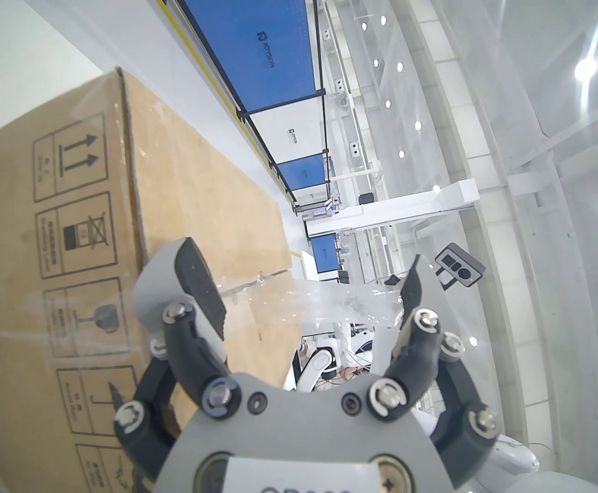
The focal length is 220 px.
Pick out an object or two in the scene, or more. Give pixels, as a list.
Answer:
- clear tape (326, 302)

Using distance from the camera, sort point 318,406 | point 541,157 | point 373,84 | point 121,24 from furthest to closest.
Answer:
point 373,84 > point 541,157 > point 121,24 > point 318,406

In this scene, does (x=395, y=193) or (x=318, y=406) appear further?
(x=395, y=193)

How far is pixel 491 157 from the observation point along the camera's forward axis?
5545mm

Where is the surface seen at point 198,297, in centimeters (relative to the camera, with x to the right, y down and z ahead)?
(-4.1, 2.0, 8.5)

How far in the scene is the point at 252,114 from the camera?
2.993 m

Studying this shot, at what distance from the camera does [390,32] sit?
6408 mm

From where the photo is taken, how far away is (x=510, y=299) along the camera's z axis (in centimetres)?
458.8

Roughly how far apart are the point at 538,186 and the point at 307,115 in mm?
4834

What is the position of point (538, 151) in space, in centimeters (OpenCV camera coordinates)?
(461.1, -189.3, 398.4)

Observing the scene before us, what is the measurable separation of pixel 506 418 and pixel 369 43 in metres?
11.401

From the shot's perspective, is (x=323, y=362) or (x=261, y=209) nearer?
(x=261, y=209)

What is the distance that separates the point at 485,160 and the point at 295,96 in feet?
18.252

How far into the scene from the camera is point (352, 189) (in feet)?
23.632

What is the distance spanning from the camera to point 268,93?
269.0cm

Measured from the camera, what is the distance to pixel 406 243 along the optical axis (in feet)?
25.726

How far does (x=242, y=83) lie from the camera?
2500 millimetres

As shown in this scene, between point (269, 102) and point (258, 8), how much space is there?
1.103m
